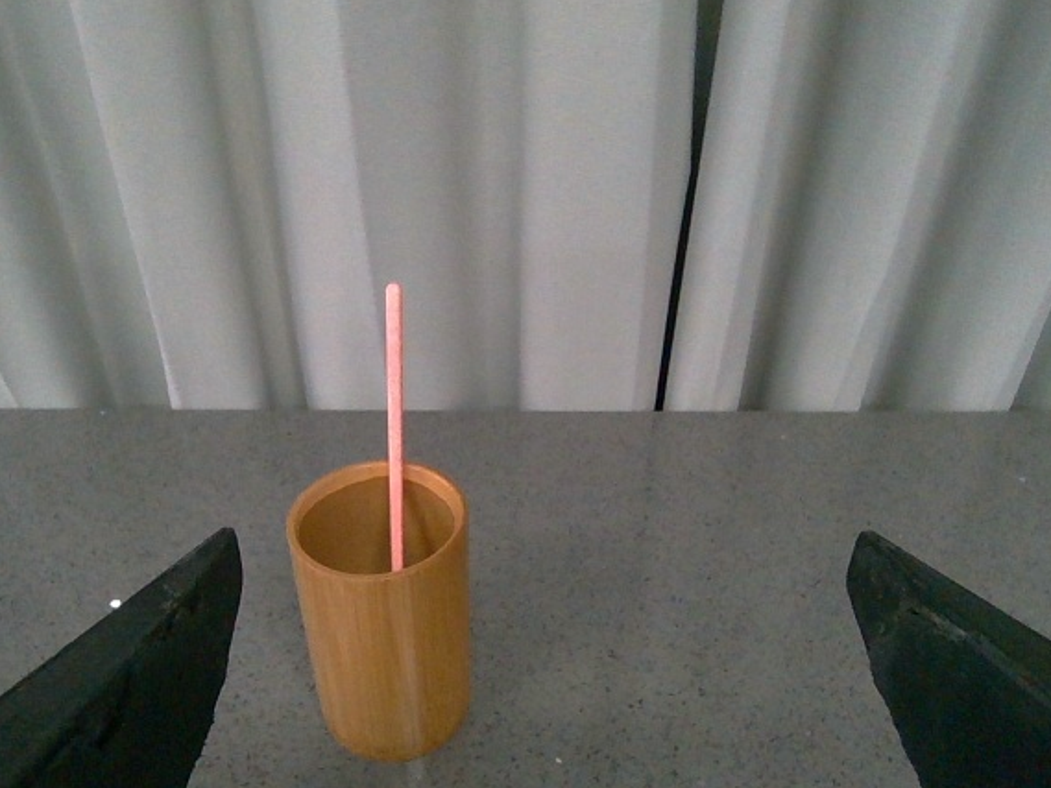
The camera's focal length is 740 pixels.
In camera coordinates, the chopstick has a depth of 35.5 centimetres.
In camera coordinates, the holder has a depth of 31.6 centimetres.
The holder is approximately 7.5 centimetres in width.
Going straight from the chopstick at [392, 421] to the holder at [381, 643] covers 10.2 centimetres.
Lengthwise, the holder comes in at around 14.6 centimetres.
